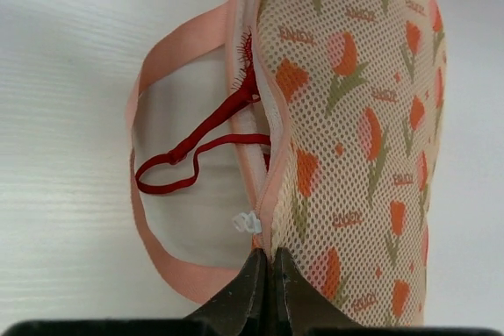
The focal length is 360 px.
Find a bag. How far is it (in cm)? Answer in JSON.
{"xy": [344, 76], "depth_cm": 19.2}
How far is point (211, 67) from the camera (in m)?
0.238
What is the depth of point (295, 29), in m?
0.185
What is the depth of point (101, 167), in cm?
21.1
